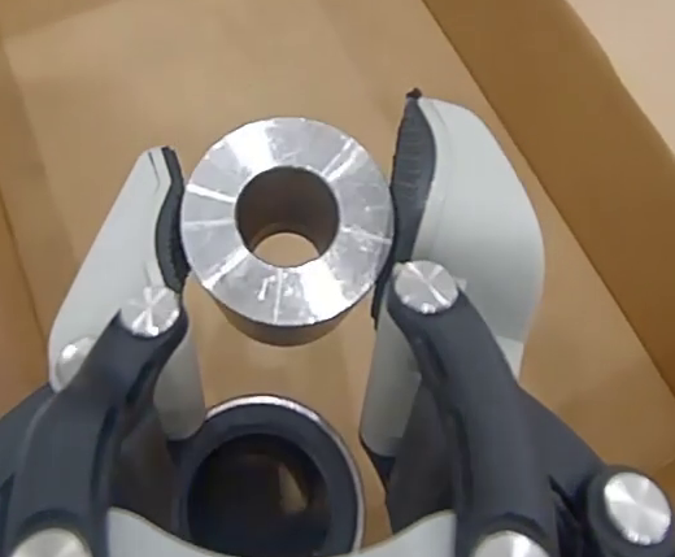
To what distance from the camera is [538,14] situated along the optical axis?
0.21 meters

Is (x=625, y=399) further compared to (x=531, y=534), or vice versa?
(x=625, y=399)

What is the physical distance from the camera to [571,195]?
0.787ft

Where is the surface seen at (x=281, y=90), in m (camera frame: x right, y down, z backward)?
(-0.025, -0.078, -0.254)

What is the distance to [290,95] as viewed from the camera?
9.99 inches

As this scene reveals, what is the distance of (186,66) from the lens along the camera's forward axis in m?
0.25

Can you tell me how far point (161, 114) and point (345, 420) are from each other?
139 mm

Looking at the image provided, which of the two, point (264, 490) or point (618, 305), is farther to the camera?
point (618, 305)

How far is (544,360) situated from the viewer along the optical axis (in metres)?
0.24

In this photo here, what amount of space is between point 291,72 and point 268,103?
0.059 ft

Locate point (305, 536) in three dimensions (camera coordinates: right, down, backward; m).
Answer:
(-0.008, 0.061, -0.163)

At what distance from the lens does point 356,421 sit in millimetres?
230

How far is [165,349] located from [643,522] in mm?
62

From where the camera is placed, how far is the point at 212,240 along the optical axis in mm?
108

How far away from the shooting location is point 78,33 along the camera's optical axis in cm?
25.3

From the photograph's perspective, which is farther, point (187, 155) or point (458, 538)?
point (187, 155)

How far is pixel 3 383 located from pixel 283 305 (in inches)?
4.48

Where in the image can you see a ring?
(225, 217)
